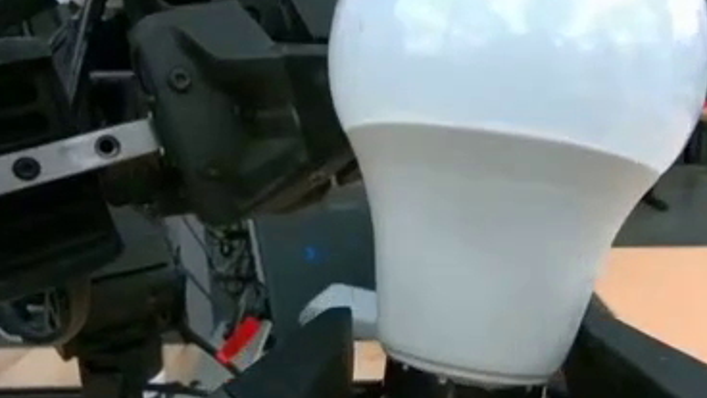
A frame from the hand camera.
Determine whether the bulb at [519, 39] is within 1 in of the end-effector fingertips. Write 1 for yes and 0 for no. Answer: 0
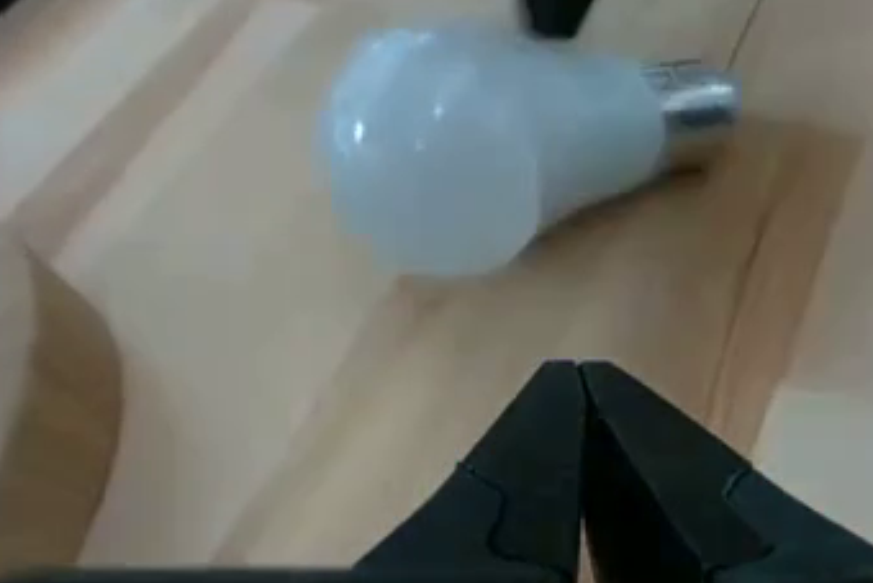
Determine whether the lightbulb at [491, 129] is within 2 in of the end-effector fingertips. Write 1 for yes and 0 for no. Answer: 0
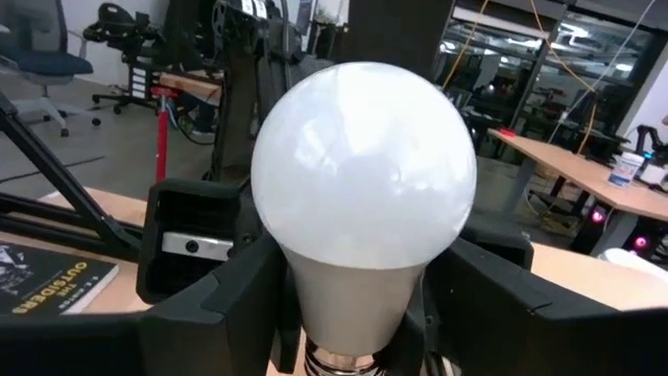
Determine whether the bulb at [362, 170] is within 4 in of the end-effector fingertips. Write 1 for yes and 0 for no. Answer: 1
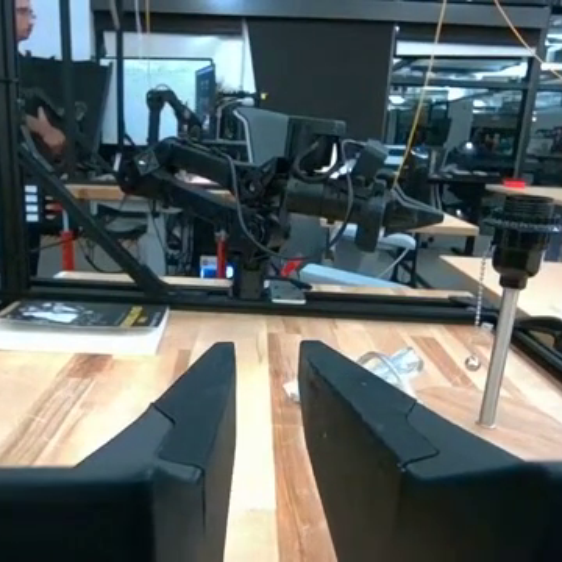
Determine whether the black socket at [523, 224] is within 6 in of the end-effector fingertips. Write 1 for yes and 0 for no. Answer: 0
